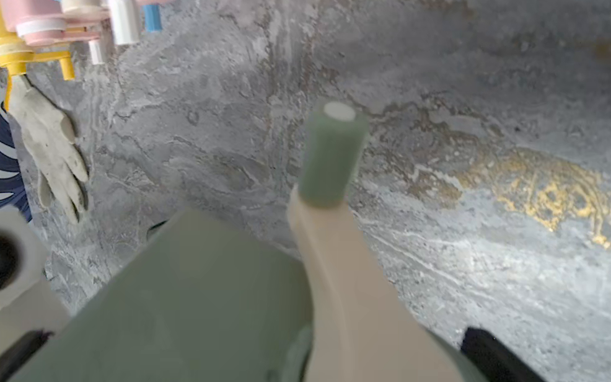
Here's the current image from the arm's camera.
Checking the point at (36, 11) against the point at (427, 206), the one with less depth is the point at (427, 206).
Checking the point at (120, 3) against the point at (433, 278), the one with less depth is the point at (120, 3).
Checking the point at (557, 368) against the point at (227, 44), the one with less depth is the point at (557, 368).
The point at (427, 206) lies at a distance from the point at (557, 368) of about 7.5 centimeters.
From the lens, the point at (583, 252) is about 17.4 centimeters away.
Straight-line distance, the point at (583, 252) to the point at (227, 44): 20.6 centimeters.
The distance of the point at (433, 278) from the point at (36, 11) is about 30.5 centimeters.
